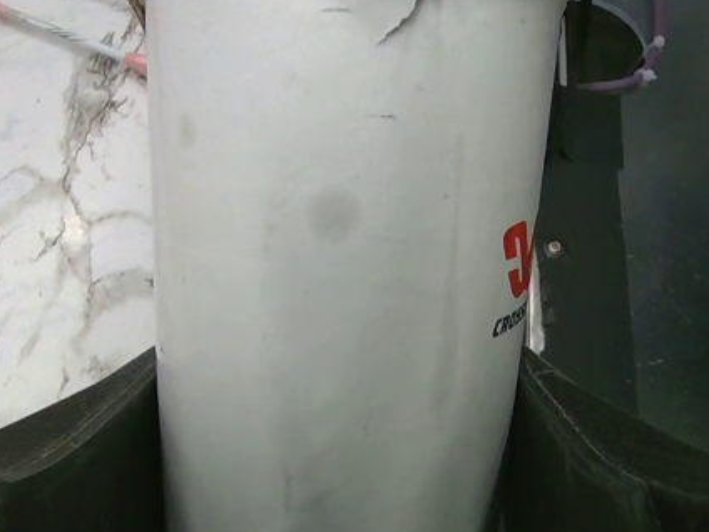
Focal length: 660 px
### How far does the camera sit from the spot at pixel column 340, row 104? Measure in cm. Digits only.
7.5

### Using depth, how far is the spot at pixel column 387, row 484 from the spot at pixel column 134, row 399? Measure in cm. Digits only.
4.5

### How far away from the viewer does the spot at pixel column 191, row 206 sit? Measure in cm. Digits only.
8.6

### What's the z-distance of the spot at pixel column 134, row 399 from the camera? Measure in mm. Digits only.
106

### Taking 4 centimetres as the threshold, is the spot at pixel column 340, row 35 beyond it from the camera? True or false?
true

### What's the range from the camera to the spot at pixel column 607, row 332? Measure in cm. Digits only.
38.4

